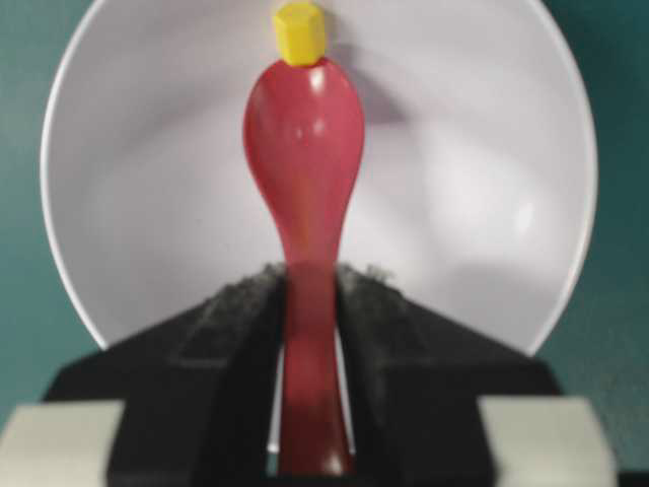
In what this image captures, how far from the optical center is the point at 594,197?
16.5cm

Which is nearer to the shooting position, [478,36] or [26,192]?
[478,36]

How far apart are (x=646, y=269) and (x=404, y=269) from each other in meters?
0.087

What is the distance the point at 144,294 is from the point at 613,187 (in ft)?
0.534

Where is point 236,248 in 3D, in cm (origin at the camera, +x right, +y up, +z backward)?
(-2.9, 0.2, -23.2)

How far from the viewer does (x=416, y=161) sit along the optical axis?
0.224m

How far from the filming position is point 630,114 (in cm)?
22.5

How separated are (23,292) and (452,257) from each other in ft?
0.552

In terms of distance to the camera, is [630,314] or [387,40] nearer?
[387,40]

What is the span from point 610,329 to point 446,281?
70 millimetres

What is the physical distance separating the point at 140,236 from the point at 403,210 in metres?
0.089

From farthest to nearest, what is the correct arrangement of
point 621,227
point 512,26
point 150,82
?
point 621,227
point 150,82
point 512,26

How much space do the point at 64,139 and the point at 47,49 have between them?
7.8 centimetres

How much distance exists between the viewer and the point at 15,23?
244 millimetres

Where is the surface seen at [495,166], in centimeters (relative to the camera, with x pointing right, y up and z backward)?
(5.4, 2.7, -20.3)

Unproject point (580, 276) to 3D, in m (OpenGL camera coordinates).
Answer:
(0.093, -0.008, -0.237)

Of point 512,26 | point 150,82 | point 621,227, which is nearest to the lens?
point 512,26

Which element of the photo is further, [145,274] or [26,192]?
[26,192]

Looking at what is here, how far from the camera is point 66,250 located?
7.38 inches

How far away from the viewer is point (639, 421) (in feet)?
0.798

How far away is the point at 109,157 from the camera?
199 mm

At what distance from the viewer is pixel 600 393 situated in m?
0.243

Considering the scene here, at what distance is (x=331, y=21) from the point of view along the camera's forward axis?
0.671ft
